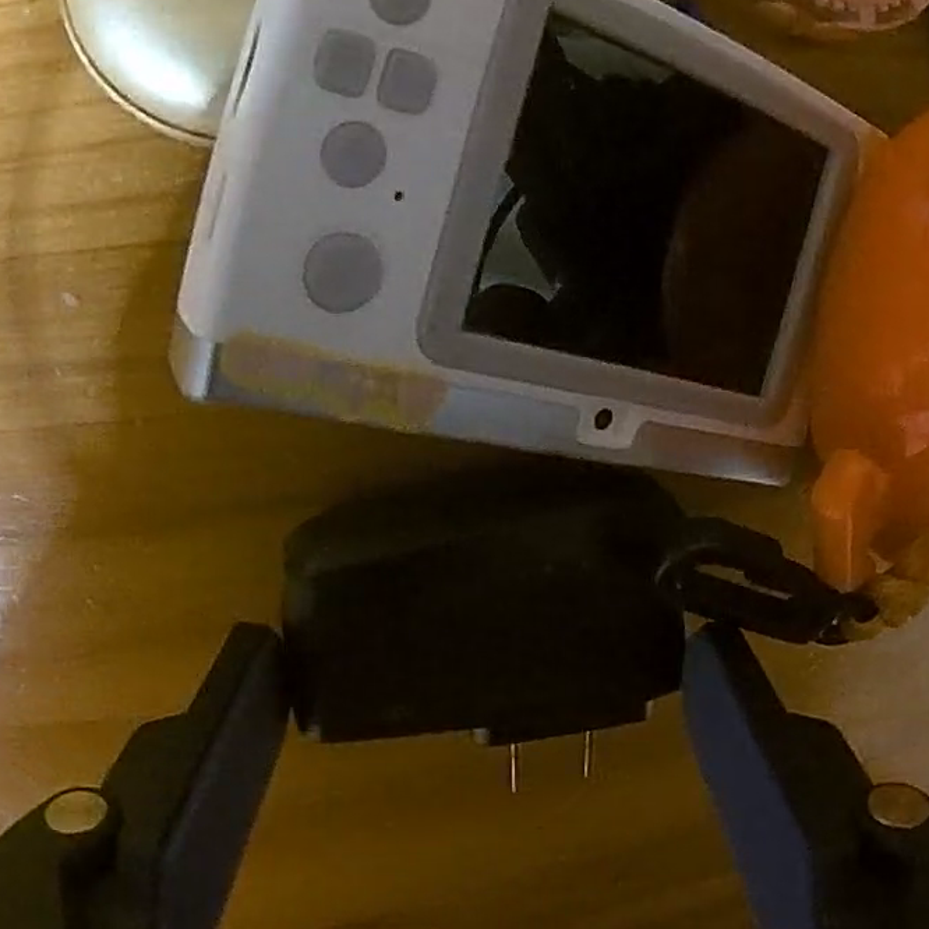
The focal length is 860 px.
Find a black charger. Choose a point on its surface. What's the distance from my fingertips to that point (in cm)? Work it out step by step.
Where the fingertips would meet: at (477, 648), depth ≈ 13.1 cm
Black charger: at (484, 618), depth ≈ 11.6 cm
Forward = object depth - fingertip depth = 11.6 - 13.1 = -1.5 cm
Right of the fingertips ≈ 0.1 cm
Down from the fingertips ≈ -0.8 cm
Total distance = √(forward² + right² + down²) = √((-1.5)² + 0.1² + (-0.8)²) = 1.7 cm
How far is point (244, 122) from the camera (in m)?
0.079
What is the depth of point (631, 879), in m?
0.169
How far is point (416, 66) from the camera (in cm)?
8.1
